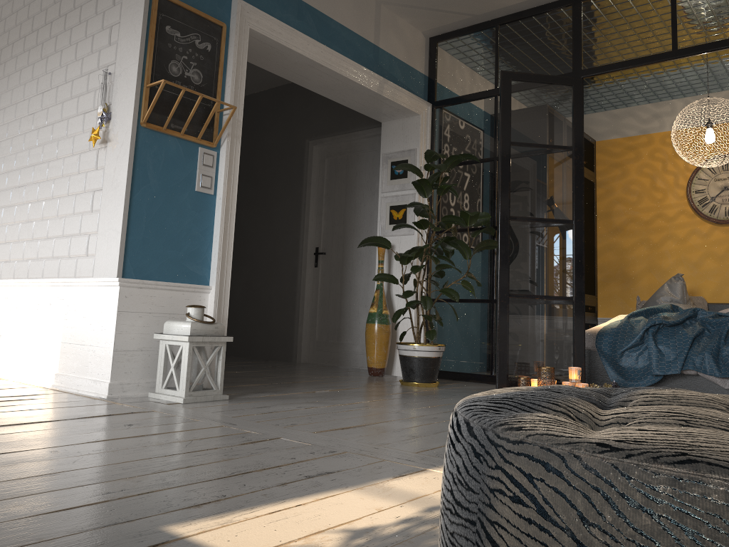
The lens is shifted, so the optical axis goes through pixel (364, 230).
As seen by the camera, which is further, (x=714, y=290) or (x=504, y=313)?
(x=714, y=290)

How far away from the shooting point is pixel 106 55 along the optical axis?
3.57 metres

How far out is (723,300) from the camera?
6292mm

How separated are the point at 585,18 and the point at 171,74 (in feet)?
10.3

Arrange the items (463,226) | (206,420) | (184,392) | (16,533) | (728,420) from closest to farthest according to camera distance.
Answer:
(728,420), (16,533), (206,420), (184,392), (463,226)

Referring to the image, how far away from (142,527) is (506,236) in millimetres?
3581

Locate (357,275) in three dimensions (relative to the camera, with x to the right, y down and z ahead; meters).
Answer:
(-0.07, 0.44, 6.12)

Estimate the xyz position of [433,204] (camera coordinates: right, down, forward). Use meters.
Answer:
(0.60, -0.22, 5.42)

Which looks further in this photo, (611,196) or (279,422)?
(611,196)

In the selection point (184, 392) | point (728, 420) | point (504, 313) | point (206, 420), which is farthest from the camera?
point (504, 313)

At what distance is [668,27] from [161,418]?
411 centimetres

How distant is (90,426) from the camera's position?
2.35 m

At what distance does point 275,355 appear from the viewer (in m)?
6.48

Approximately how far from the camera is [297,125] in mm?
6767

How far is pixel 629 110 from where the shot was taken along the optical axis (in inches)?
281

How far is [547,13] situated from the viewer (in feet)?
16.4

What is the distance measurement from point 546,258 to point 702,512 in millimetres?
4202

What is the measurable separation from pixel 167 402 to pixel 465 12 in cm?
385

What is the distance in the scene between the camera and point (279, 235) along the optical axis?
6701 millimetres

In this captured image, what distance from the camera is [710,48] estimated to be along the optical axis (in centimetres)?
421

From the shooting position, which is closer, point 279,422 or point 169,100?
point 279,422

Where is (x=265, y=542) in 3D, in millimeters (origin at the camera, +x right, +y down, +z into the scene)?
(-191, 601, 1214)

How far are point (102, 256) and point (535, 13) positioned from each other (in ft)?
12.3
